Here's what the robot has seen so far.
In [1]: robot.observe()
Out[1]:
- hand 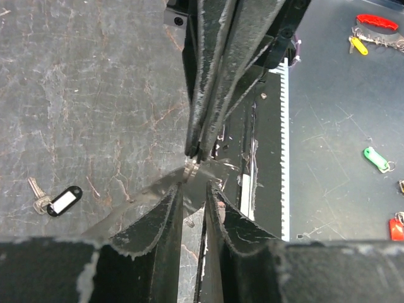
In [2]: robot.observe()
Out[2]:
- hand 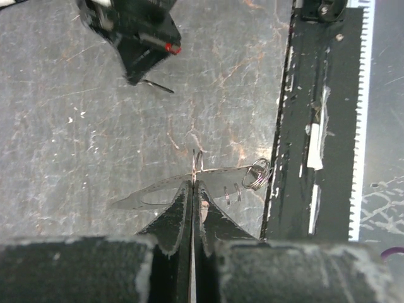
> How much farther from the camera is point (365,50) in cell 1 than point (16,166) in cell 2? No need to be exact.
153 mm
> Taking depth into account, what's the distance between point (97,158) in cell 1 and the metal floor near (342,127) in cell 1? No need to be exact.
437 mm
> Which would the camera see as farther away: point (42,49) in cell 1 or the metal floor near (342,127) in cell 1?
The metal floor near (342,127) in cell 1
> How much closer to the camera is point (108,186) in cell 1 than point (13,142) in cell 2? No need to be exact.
104 mm
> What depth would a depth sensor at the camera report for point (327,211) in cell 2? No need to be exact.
394 mm
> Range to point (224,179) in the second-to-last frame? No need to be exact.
415 mm
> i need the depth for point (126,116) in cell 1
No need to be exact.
419 mm
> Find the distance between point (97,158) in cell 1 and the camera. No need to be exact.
383 mm
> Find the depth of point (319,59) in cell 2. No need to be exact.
452 mm
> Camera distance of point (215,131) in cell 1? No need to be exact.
125 mm
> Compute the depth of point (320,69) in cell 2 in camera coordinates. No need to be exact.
447 mm
